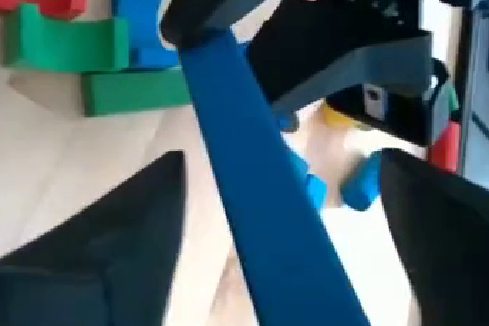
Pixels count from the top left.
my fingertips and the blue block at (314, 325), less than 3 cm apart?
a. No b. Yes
a
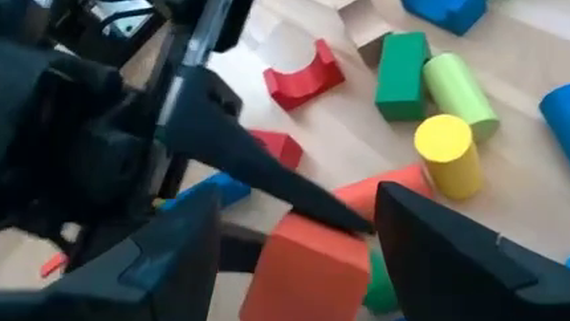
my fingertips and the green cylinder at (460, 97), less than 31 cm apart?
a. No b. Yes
b
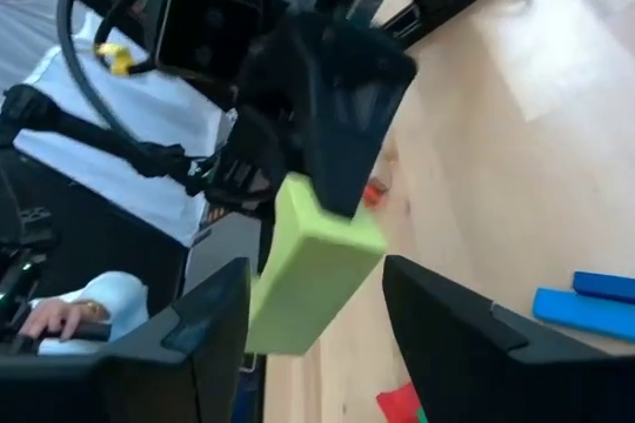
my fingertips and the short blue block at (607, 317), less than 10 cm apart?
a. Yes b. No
b
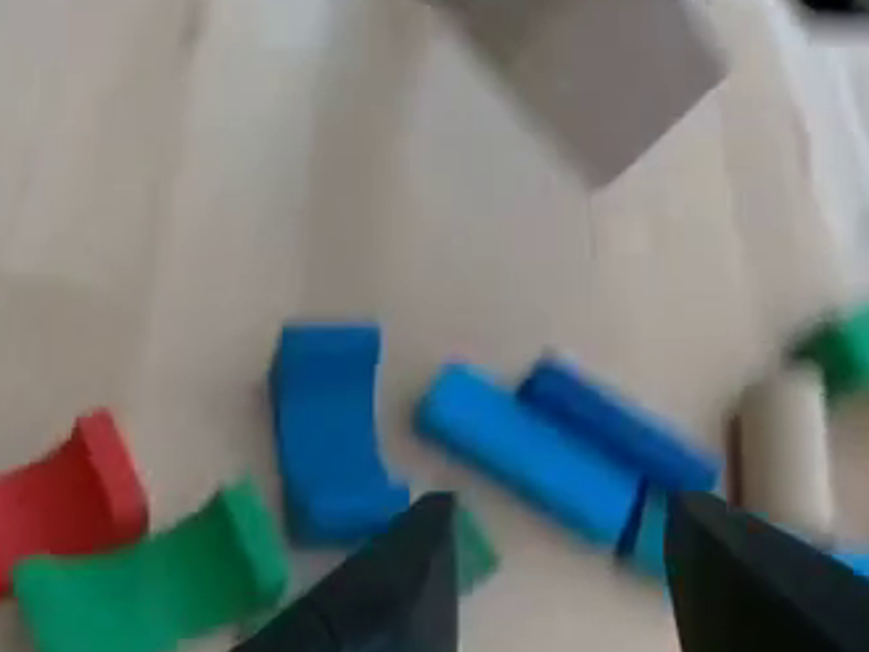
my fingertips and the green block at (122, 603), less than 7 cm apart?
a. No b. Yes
a
